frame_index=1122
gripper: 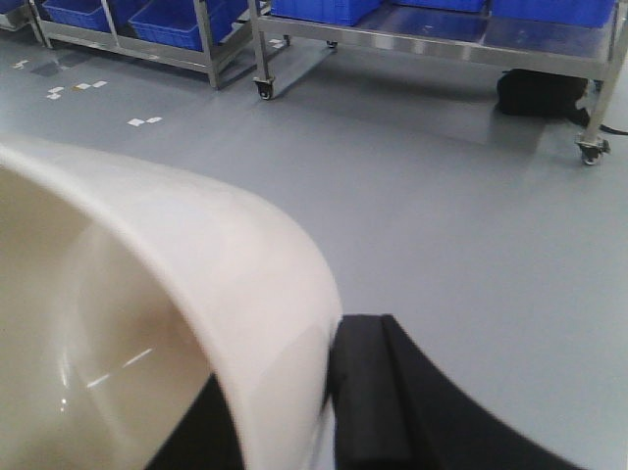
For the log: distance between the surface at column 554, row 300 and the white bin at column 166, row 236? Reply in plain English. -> I'd say 1.400 metres.
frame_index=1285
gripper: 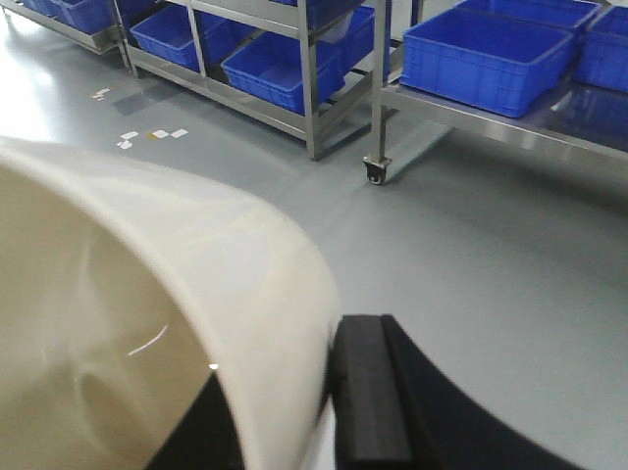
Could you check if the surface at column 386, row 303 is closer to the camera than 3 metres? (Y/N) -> Y
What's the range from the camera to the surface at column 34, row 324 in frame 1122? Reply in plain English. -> About 0.174 metres from the camera.
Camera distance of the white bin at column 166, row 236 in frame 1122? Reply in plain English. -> Approximately 0.107 metres.
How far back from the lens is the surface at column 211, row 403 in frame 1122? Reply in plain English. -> 0.086 metres or so.
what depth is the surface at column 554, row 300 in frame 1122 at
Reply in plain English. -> 1.308 metres or so.
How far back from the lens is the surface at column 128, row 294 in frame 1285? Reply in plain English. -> About 0.181 metres from the camera.
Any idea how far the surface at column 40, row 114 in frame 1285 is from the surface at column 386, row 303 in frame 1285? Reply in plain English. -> Close to 1.918 metres.
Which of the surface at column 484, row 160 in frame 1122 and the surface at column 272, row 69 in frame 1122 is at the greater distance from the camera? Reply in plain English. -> The surface at column 272, row 69 in frame 1122 lies farther out.
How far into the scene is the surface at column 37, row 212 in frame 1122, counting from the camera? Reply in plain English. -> Looks like 0.159 metres.
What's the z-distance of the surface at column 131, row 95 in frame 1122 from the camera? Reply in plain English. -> That's 2.378 metres.
